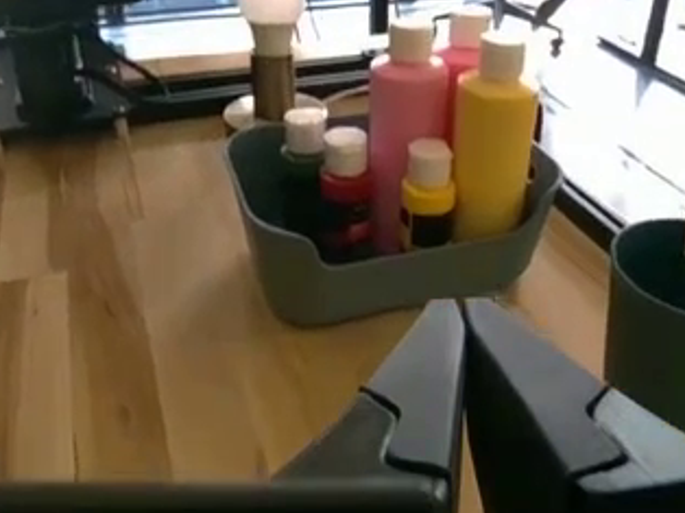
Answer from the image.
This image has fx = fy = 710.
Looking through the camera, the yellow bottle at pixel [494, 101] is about 413 millimeters away.
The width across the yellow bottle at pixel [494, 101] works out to 48 millimeters.
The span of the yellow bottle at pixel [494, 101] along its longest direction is 128 millimeters.
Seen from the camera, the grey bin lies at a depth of 417 millimeters.
